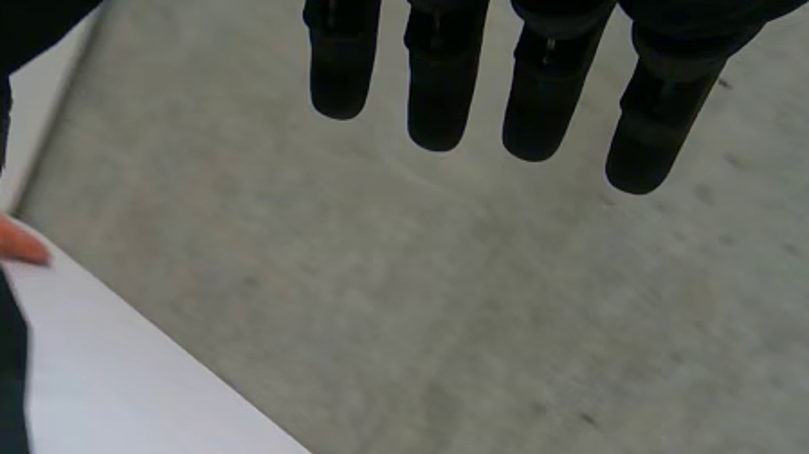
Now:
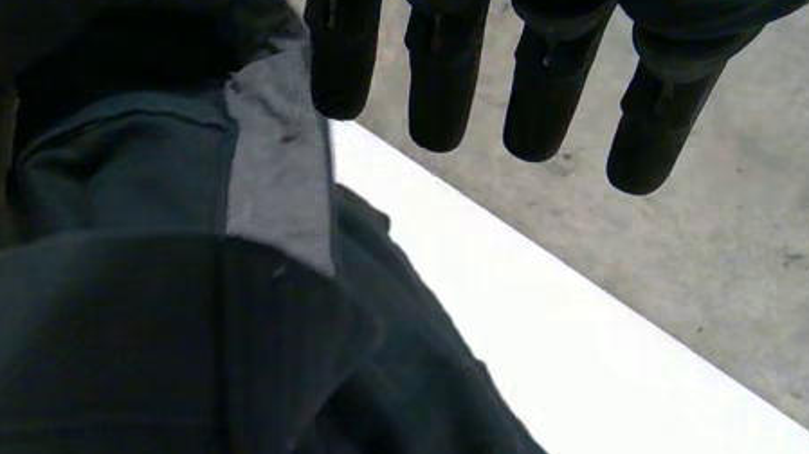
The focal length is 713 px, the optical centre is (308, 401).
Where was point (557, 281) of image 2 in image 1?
out of view
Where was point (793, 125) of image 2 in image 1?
out of view
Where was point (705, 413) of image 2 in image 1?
out of view
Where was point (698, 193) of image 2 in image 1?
out of view
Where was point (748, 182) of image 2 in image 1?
out of view
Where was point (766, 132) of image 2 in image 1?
out of view
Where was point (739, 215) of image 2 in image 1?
out of view
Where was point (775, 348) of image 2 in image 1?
out of view
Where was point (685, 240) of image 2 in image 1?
out of view
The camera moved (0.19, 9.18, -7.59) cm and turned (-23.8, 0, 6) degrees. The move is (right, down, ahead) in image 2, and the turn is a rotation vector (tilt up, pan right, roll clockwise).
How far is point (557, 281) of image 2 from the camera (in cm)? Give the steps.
Same point in image 1: out of view, so can't triangulate
Estimated depth ≈ 62.2 cm
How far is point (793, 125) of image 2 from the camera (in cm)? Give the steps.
Same point in image 1: out of view, so can't triangulate
Estimated depth ≈ 54.6 cm
